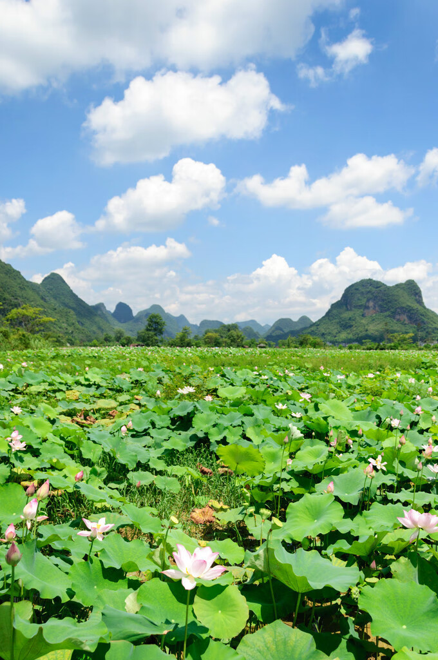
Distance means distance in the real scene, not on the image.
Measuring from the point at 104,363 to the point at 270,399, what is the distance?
570 centimetres

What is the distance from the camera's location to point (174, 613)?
122cm

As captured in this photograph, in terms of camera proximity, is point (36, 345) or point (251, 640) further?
point (36, 345)

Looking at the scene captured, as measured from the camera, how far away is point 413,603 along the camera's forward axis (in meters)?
1.25

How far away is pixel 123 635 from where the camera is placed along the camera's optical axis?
1.07 metres

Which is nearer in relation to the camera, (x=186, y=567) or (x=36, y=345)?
(x=186, y=567)

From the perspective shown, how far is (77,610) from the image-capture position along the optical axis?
1491mm

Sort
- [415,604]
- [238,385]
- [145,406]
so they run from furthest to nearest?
[238,385]
[145,406]
[415,604]

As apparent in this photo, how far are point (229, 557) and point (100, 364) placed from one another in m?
7.62

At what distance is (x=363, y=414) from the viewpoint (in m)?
3.73

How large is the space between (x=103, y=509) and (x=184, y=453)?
120 centimetres

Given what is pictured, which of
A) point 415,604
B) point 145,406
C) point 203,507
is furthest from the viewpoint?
point 145,406

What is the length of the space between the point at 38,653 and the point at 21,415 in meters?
3.12

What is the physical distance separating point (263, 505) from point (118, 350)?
16.3m

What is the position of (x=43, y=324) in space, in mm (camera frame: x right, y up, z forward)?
(-31324, 977, 62000)

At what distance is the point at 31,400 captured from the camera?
492 centimetres

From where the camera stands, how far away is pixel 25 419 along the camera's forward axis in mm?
3268

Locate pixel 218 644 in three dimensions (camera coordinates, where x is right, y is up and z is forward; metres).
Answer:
(0.00, -0.98, 1.08)

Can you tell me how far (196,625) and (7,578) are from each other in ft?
2.58

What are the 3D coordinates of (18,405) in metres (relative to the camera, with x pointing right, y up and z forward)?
(-2.64, -1.00, 4.58)

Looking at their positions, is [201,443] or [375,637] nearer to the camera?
[375,637]

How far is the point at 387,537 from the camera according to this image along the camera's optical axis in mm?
1747

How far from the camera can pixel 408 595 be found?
4.17 feet
